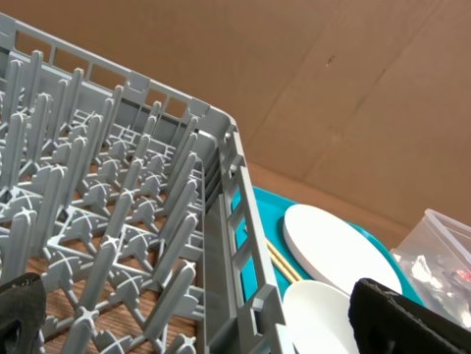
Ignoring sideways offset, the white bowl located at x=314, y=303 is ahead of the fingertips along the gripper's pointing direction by 16.6 centimeters.
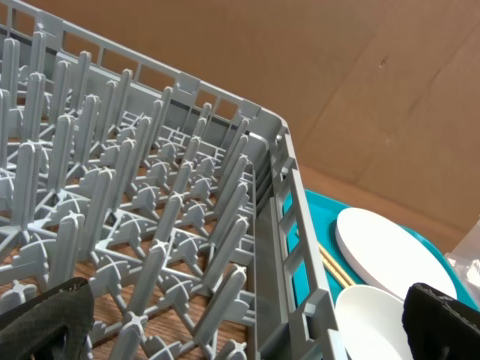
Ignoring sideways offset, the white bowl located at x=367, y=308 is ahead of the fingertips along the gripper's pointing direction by 16.6 centimeters.
